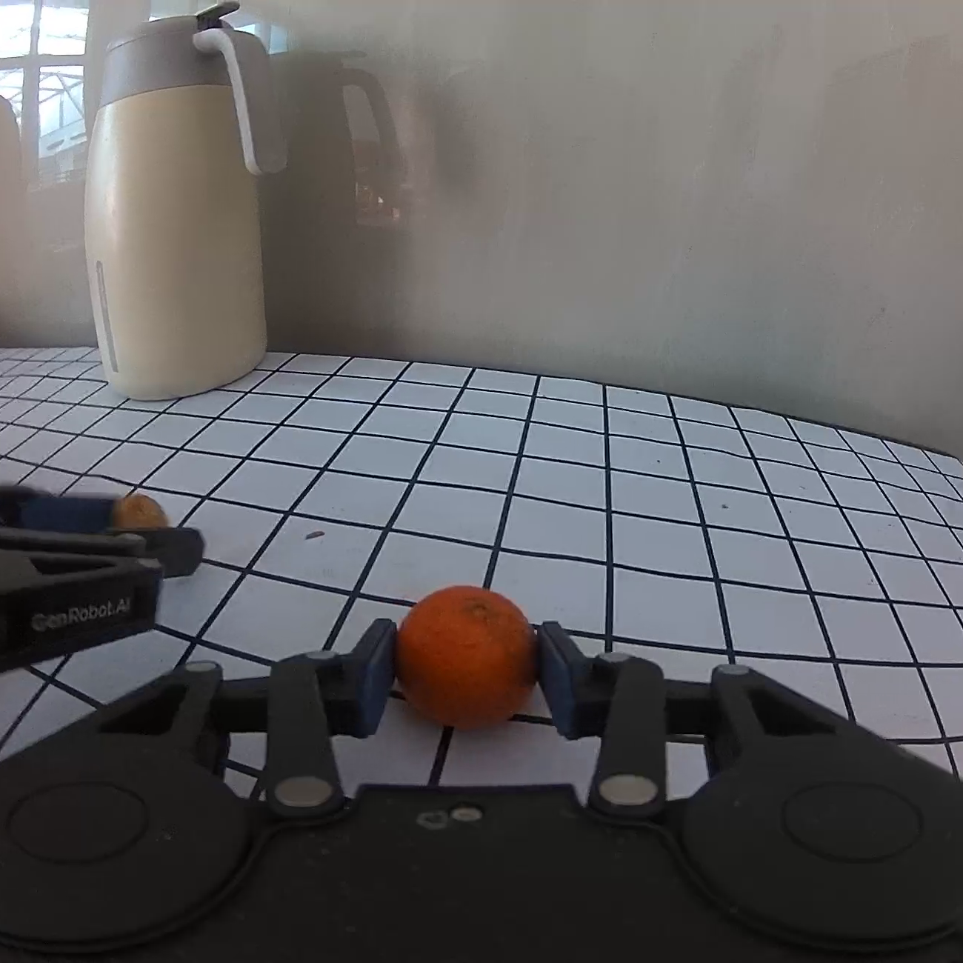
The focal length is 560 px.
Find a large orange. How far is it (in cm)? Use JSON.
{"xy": [466, 643], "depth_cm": 13.0}
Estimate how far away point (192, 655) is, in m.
0.174
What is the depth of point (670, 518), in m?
0.257
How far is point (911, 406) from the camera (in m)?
0.365
